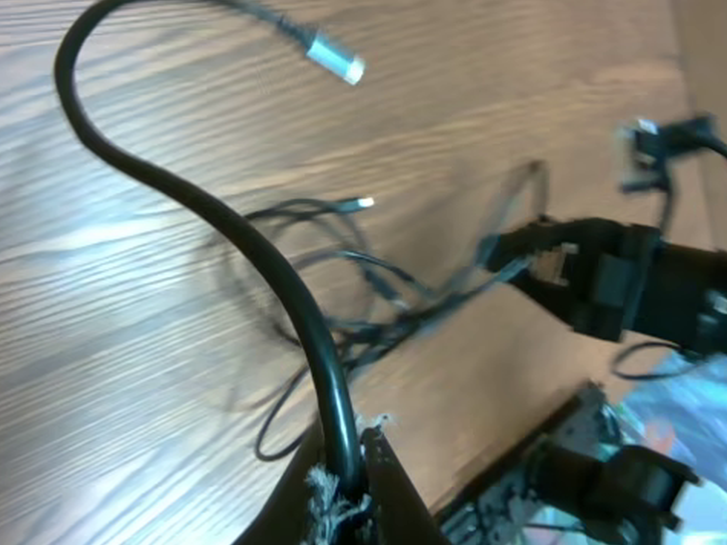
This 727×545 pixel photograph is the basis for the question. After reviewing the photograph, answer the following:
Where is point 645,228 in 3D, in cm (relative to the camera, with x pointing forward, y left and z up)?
(27.3, -15.4, 2.4)

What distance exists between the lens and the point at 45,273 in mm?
319

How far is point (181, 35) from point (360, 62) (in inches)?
6.33

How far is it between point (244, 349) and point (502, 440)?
326mm

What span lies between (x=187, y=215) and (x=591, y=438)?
0.539 meters

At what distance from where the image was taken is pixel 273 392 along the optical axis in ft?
1.334

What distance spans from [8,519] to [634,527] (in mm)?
473

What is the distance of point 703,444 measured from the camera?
40.91 inches

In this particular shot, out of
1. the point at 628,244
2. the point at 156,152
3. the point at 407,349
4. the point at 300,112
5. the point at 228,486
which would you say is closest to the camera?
the point at 628,244

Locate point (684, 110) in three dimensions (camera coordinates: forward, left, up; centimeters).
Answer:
(79.4, -51.1, 25.7)

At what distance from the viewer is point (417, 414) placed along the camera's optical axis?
0.490 metres

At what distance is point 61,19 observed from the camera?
12.80 inches

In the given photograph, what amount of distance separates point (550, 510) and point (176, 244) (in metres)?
0.475

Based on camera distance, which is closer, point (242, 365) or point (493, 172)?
point (242, 365)

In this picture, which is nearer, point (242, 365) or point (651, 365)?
point (242, 365)

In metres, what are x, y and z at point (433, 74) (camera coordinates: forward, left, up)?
(0.504, -0.071, 0.201)

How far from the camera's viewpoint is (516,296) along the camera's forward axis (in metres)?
0.572

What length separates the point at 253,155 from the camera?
0.398 meters

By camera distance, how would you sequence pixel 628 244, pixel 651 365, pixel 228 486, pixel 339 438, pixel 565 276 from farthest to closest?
pixel 651 365 → pixel 228 486 → pixel 565 276 → pixel 628 244 → pixel 339 438

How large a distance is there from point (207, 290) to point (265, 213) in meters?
0.077

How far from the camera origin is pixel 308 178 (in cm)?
42.5

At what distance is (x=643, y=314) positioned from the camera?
0.937 feet

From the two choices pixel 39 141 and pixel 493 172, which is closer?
pixel 39 141
